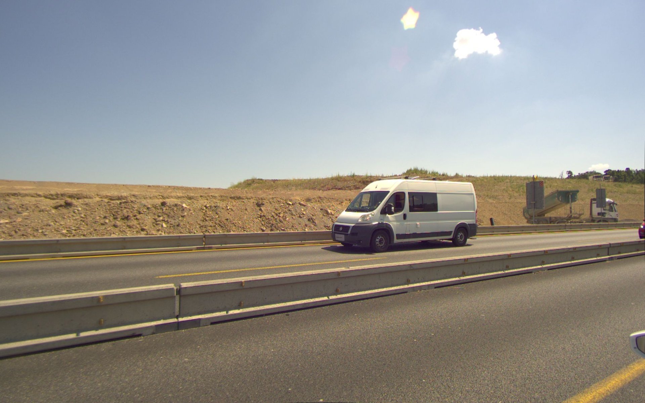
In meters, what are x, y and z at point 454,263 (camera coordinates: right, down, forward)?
(2.58, 1.14, 6.58)

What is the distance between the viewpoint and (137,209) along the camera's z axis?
15.0 m

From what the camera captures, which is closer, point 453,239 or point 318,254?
point 318,254

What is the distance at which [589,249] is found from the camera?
31.5 ft

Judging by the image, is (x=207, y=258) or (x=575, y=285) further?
(x=207, y=258)

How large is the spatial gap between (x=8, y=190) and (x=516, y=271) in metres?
39.4

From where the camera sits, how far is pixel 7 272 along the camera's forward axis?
263 inches

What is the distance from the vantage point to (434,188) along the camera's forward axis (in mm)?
12250

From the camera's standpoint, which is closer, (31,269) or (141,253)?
(31,269)

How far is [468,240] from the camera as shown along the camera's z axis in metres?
13.2

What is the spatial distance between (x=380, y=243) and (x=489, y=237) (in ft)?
20.7

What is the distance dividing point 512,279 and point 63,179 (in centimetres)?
4011

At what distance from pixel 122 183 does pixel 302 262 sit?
34376 millimetres

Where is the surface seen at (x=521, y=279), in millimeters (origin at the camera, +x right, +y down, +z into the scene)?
(3967, 1464, 6670)

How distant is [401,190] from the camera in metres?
11.5

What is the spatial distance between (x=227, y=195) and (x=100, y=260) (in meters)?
32.4

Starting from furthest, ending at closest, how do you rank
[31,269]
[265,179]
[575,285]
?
[265,179] > [31,269] > [575,285]

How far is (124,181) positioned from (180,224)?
85.9ft

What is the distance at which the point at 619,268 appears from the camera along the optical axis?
25.9 ft

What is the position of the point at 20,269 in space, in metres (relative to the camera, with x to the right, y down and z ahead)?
(-6.50, 1.34, 7.08)

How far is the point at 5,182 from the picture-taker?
99.5 feet

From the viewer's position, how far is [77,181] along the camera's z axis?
33.4 m

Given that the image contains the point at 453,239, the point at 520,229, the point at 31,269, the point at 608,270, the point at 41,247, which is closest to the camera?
the point at 31,269
